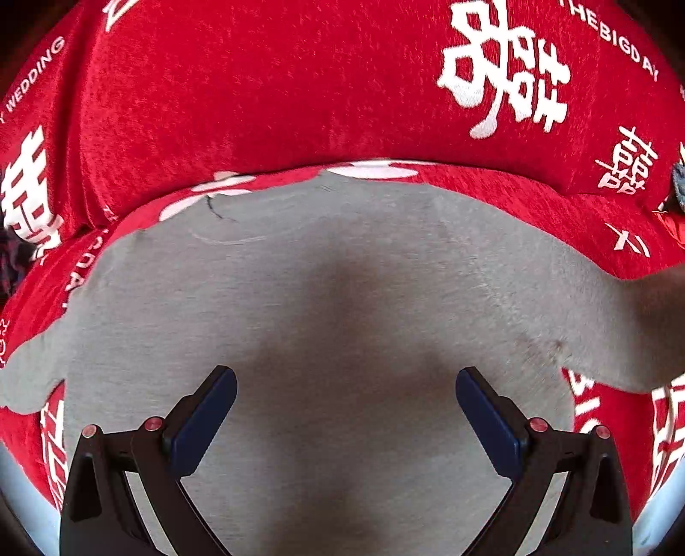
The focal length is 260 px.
Estimate how far the spot at x=475, y=415 lies from the spot at x=326, y=300 in the physical scene. In centimeters, please. No need to be exact.
=> 12
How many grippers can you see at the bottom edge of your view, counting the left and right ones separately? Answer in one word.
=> Two
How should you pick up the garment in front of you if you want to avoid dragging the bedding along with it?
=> Pinch only the top layer of the garment's fabric gently and lift it slowly, checking that the red cloth isn't caught.
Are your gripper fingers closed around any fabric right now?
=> No, they're open.
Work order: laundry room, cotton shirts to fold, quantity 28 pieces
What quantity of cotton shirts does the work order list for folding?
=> The work order lists 28 pieces.
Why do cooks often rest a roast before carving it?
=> So it keeps more of its juices.
